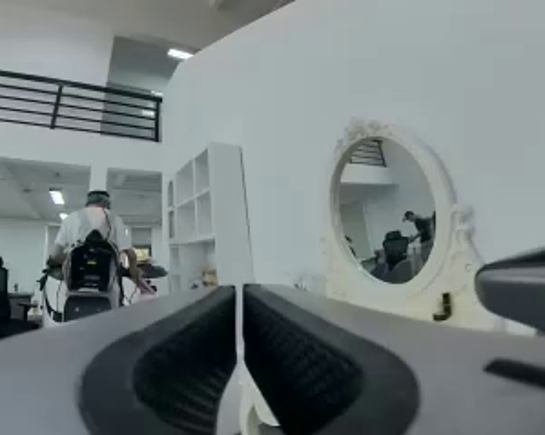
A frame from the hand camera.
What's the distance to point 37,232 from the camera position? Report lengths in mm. It's roughly 4556 mm from the lens.
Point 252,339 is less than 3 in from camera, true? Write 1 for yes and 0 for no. 0
